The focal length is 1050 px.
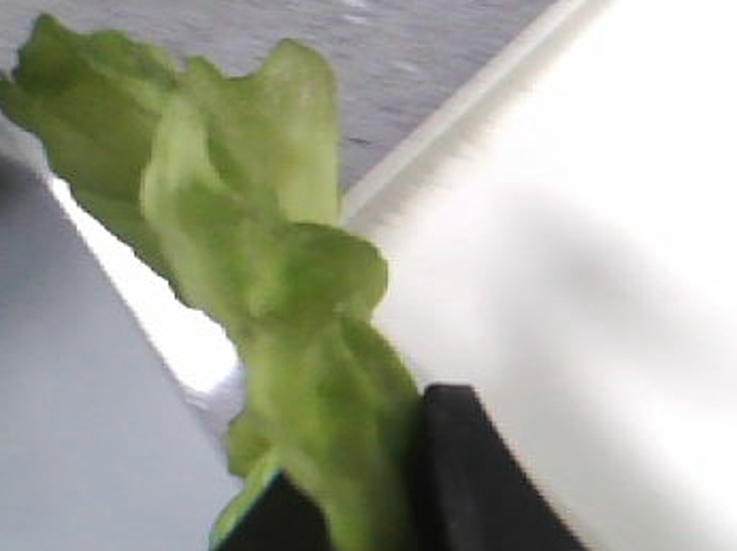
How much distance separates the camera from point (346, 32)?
39.8 cm

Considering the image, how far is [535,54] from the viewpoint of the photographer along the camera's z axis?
35.0cm

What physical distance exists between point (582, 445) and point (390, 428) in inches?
6.91

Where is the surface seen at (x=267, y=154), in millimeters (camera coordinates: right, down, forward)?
(-13, -15, 129)

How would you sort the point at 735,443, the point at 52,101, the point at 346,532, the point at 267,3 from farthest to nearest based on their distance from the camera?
the point at 267,3
the point at 735,443
the point at 52,101
the point at 346,532

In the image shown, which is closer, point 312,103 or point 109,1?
point 312,103

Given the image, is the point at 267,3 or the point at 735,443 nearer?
the point at 735,443

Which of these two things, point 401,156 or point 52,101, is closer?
point 52,101

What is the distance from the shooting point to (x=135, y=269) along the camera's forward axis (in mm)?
362

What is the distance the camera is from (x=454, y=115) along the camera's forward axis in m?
0.35

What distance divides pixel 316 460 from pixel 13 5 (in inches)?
18.33

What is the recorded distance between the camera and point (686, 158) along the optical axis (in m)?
0.30

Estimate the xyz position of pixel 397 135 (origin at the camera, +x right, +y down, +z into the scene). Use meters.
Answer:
(0.010, -0.048, 0.357)

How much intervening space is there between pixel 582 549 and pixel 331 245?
0.04m

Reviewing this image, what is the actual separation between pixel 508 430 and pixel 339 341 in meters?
0.18

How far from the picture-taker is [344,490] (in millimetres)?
93

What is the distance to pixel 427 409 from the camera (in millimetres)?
109

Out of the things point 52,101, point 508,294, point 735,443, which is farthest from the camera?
point 508,294

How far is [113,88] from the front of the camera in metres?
0.13

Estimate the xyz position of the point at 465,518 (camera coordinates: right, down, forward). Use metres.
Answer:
(0.008, 0.020, 0.089)

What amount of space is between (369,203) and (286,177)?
0.21m

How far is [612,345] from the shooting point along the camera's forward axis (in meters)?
0.28

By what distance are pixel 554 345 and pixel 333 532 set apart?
0.21 meters
